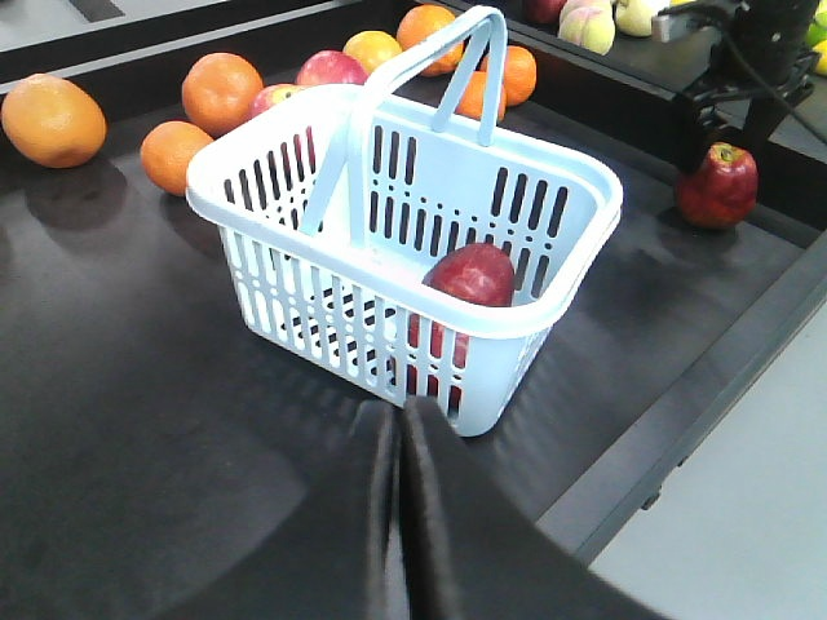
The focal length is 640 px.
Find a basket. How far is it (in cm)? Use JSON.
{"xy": [354, 225], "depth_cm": 37.3}
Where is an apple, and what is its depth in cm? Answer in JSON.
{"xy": [716, 196], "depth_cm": 61.9}
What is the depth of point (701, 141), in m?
0.605
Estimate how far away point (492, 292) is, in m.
0.475
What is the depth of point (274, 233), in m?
0.397
